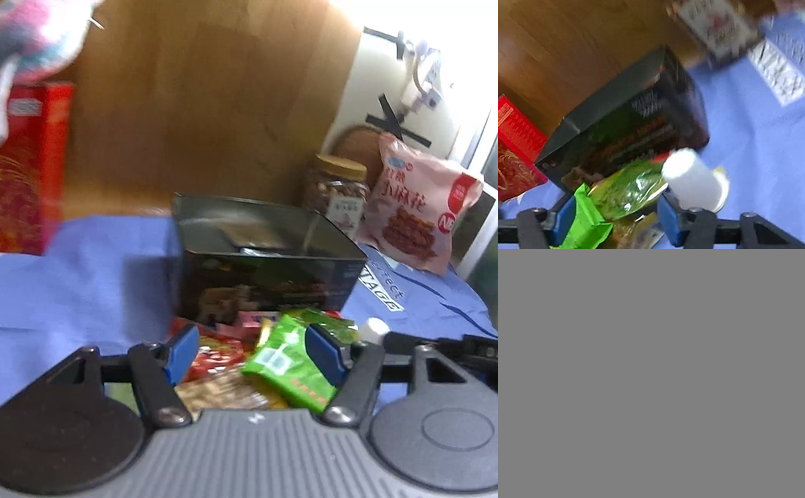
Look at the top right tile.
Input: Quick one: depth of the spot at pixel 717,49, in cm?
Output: Maybe 32.7 centimeters.
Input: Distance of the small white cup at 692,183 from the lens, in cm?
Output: Approximately 17.2 centimeters.
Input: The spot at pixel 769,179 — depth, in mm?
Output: I'd estimate 155 millimeters.
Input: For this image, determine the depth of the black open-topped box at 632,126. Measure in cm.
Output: Around 23.8 centimeters.
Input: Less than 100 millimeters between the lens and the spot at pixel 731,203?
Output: No.
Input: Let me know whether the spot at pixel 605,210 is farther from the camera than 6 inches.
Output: Yes.
